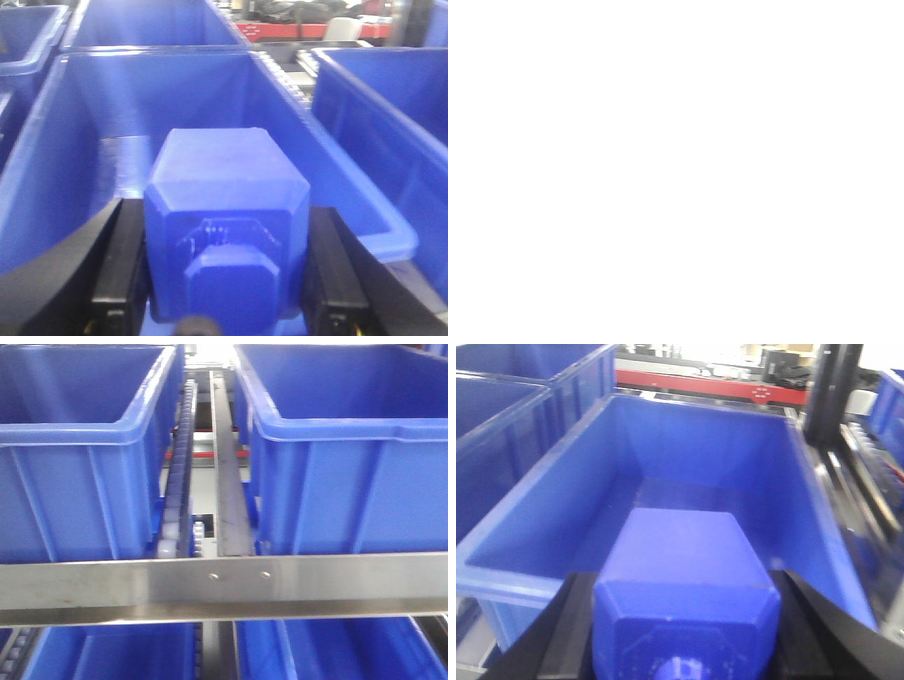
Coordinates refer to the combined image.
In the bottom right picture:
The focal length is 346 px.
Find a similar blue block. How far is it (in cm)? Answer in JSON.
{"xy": [680, 554], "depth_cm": 8.6}
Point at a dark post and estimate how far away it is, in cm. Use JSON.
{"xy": [830, 393], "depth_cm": 89.3}
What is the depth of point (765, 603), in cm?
7.1
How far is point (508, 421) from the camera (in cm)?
53.8
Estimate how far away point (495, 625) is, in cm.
32.0
